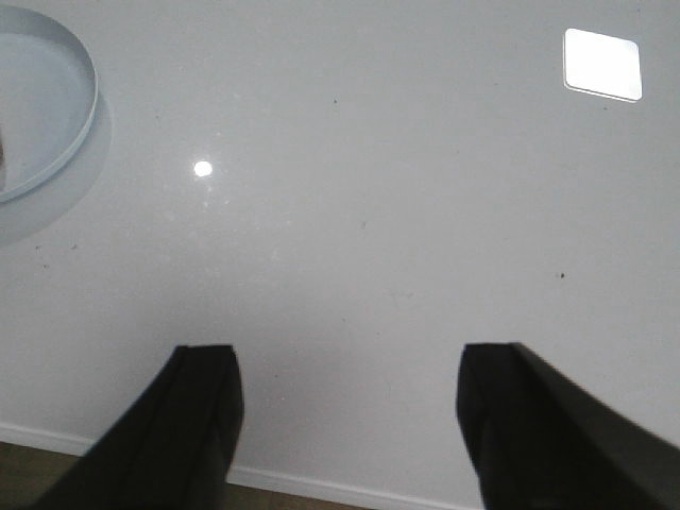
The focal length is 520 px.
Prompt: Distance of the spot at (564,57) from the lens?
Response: In this image, the depth of the spot at (564,57) is roughly 486 millimeters.

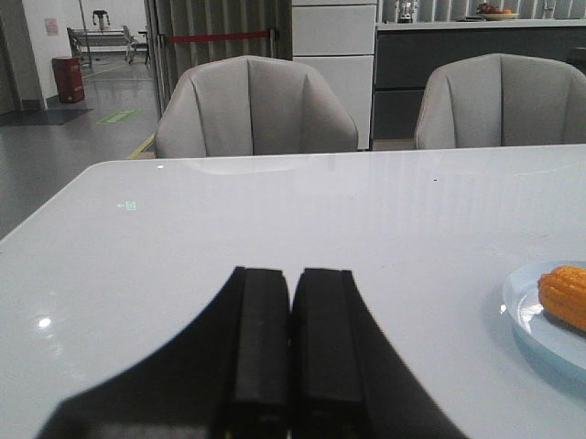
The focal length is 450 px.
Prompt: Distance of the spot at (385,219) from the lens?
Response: In this image, the depth of the spot at (385,219) is roughly 605 millimeters.

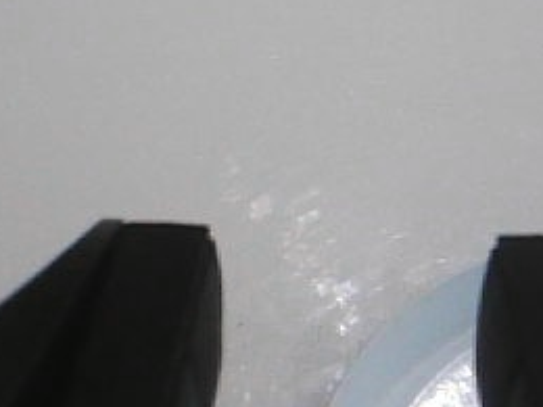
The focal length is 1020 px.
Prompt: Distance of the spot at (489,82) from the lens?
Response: In this image, the depth of the spot at (489,82) is roughly 437 millimeters.

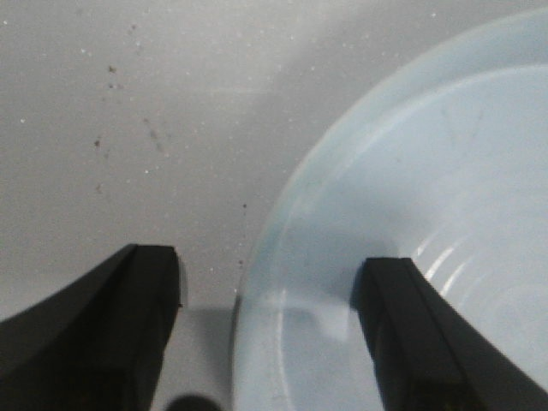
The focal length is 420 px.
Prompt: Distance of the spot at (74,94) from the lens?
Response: In this image, the depth of the spot at (74,94) is roughly 115 millimeters.

